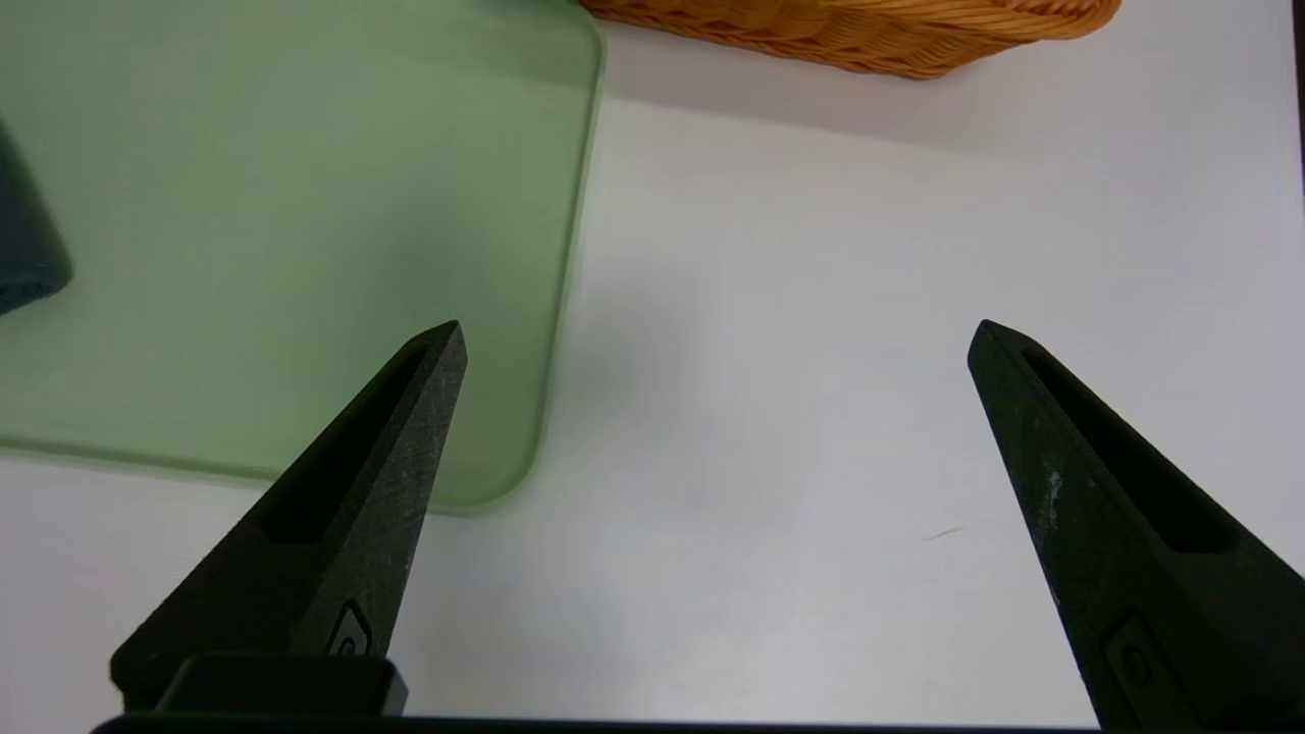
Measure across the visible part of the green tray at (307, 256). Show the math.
Actual size ≈ 24.0 cm
Edges: (69, 255), (578, 255)
Size in pixels = 578 - 69 = 509 px
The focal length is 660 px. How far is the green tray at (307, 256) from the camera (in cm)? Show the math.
Depth = focal length · actual size / size in pixels = 660 · 24.0 / 509 = 31.1 cm
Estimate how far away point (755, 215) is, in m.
0.345
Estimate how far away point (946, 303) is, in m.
0.343
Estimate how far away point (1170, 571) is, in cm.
6.9
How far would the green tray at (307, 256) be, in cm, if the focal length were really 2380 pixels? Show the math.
Depth = focal length · actual size / size in pixels = 2380 · 24.0 / 509 = 112.2 cm
